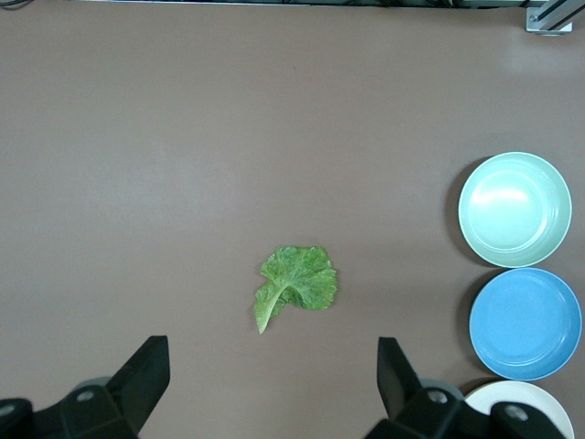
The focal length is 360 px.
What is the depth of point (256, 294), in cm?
62.0
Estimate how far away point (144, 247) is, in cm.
61.2
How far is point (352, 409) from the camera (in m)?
0.63
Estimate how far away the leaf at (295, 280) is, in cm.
62.7
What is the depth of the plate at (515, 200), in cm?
62.0
